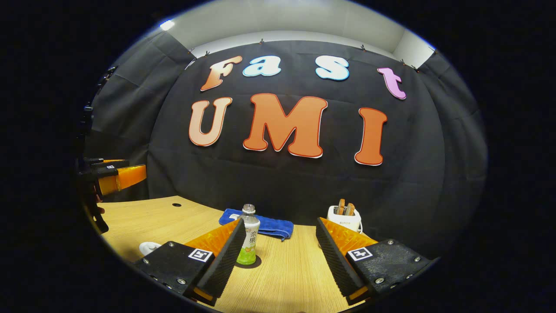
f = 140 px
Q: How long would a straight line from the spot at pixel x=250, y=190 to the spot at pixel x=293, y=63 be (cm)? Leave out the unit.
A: 86.2
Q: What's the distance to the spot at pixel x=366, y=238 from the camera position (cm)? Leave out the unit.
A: 8.3
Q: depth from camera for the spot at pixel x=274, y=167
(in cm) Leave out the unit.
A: 60.1
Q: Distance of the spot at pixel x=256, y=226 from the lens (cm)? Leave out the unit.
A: 27.0
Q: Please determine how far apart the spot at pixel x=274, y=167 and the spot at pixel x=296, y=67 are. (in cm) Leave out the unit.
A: 67.3
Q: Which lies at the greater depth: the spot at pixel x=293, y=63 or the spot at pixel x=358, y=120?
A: spot at pixel x=293, y=63
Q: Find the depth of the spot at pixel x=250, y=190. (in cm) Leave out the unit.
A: 62.2
